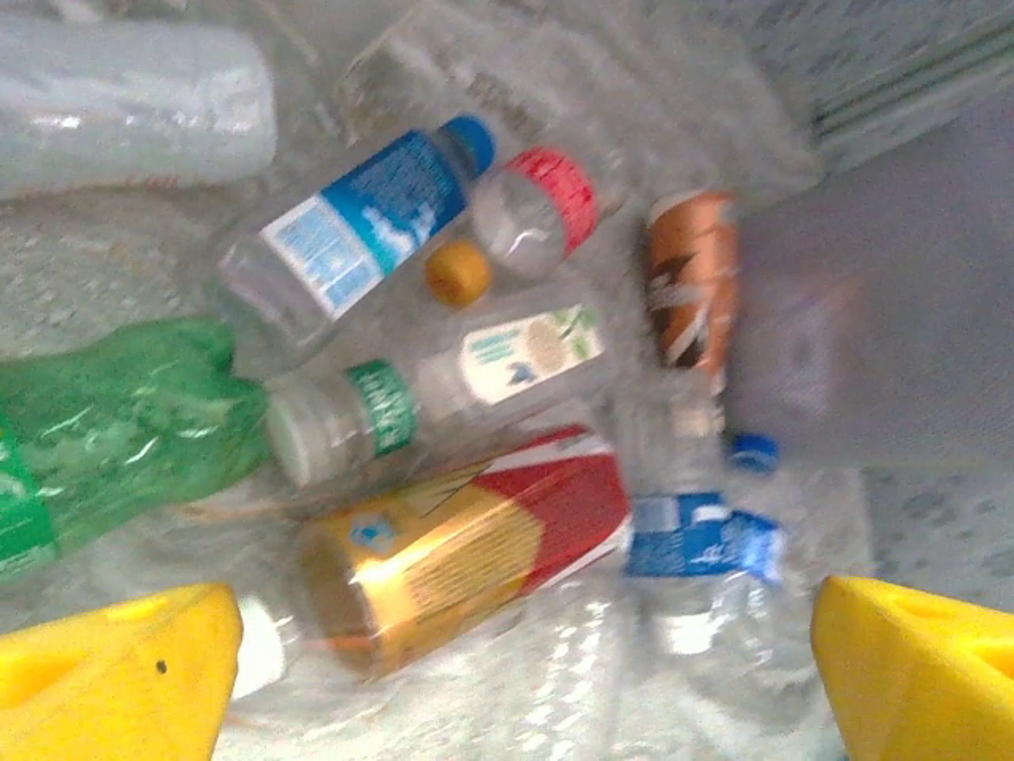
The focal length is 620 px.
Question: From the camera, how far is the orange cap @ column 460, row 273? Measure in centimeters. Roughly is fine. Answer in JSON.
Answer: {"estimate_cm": 29}

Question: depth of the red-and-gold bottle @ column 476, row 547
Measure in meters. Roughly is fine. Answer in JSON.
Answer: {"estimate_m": 0.24}

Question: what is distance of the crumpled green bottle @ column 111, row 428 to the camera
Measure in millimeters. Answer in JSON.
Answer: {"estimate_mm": 175}

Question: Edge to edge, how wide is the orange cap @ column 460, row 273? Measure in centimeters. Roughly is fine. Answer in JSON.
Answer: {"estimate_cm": 3}

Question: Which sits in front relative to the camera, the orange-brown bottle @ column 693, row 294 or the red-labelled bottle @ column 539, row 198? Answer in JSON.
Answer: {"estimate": "red-labelled bottle"}

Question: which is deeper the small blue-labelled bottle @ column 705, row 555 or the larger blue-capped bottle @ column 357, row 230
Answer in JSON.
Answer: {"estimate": "small blue-labelled bottle"}

